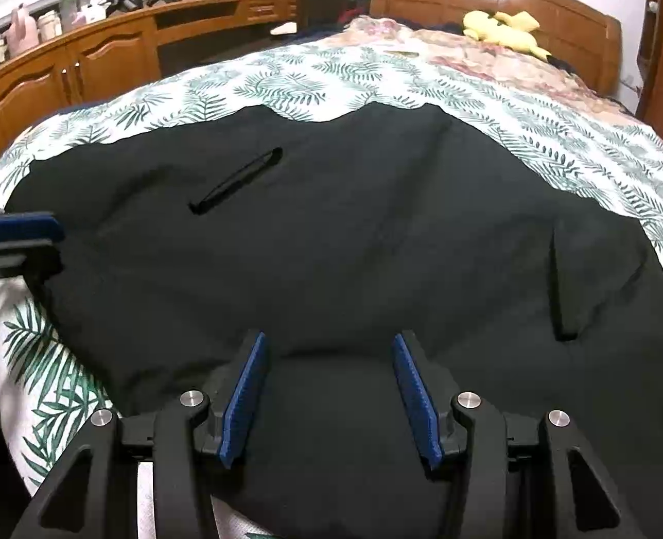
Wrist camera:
Calculate the distance from point x=177, y=337 to point x=472, y=53.
(a) 95 cm
(b) 148 cm
b

Is it point x=251, y=516 or point x=81, y=284 that's closer to the camera?
(a) point x=251, y=516
(b) point x=81, y=284
a

Depth reading at point x=321, y=83?
(a) 87 cm
(b) 26 cm
(c) 48 cm
c

Calculate the distance from point x=276, y=504 to point x=81, y=284.
(a) 7 cm
(b) 25 cm
(c) 46 cm
(d) 13 cm
d

Point x=472, y=53: less than 200 cm from camera?
(a) No
(b) Yes
b

